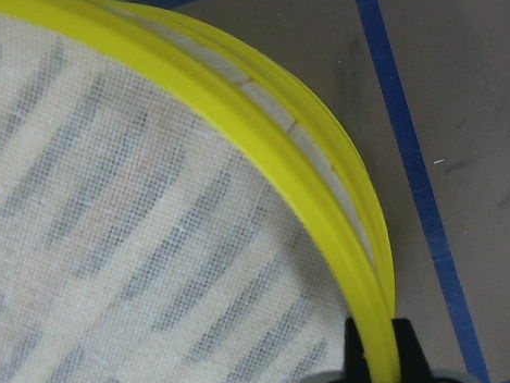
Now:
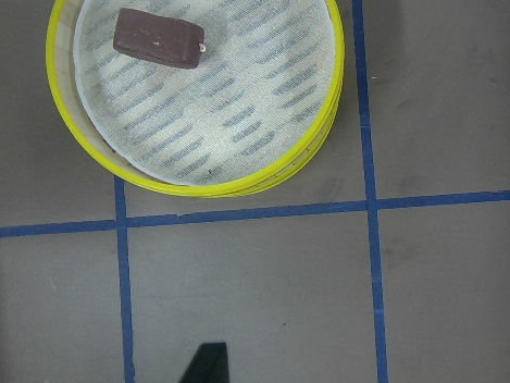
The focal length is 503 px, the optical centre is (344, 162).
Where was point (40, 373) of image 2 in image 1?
out of view
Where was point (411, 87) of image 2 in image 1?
out of view
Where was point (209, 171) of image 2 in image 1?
out of view
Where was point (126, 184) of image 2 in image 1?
out of view
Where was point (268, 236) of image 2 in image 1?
out of view
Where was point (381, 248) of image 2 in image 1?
out of view
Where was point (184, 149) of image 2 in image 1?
out of view
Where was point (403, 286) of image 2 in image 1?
out of view
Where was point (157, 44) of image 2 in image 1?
out of view
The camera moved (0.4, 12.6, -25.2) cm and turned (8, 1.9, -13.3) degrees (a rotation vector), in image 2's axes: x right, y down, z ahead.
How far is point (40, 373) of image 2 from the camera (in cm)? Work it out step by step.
Same point in image 1: out of view, so can't triangulate
Depth by eye ≈ 48.1 cm
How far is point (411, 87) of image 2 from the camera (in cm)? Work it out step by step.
Same point in image 1: out of view, so can't triangulate
Depth by eye ≈ 49.5 cm
